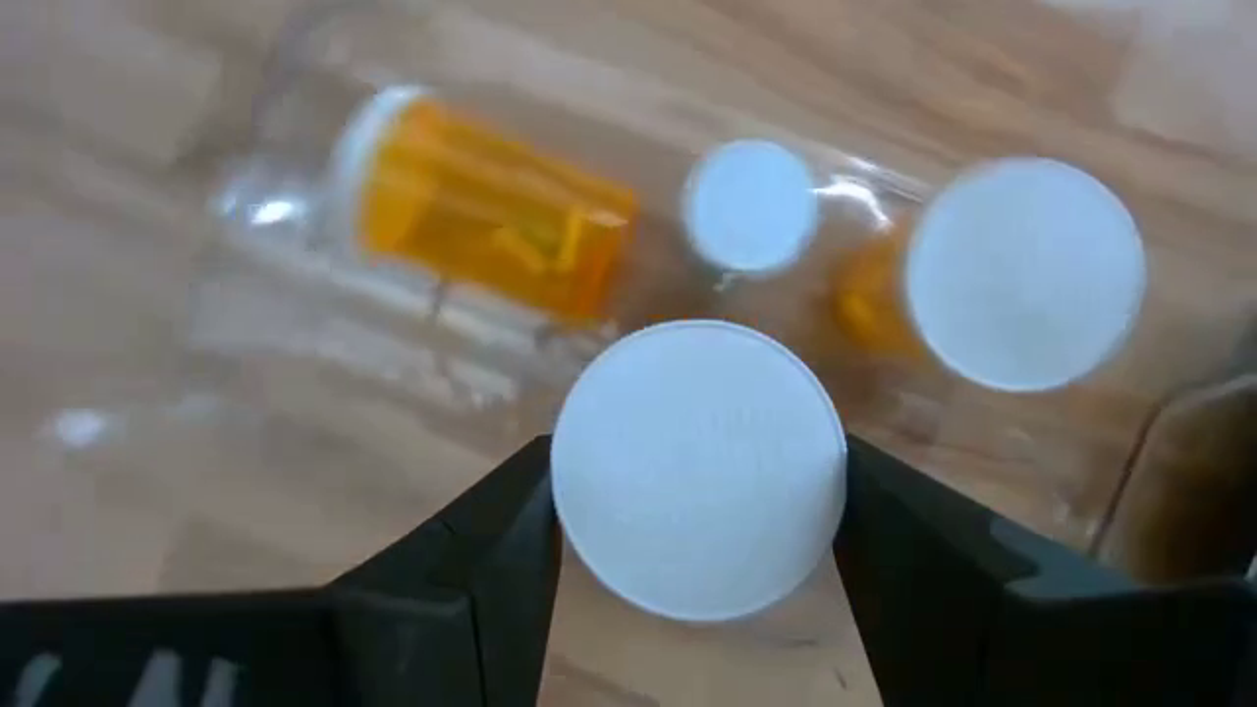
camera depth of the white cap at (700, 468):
9.3 centimeters.
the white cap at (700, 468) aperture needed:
4.3 centimeters.
